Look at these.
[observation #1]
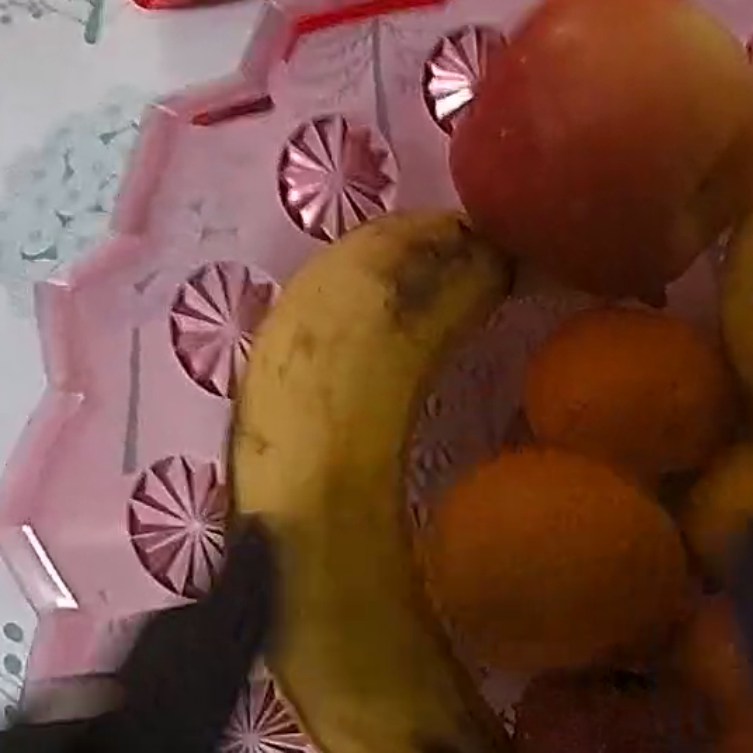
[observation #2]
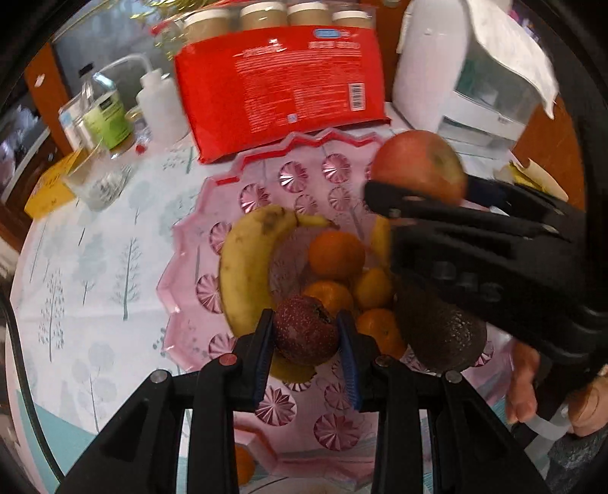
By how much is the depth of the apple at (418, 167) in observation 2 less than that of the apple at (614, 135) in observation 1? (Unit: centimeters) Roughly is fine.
5cm

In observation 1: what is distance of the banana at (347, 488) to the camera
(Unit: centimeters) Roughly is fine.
15cm

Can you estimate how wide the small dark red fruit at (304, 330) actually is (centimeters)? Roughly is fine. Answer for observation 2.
3cm

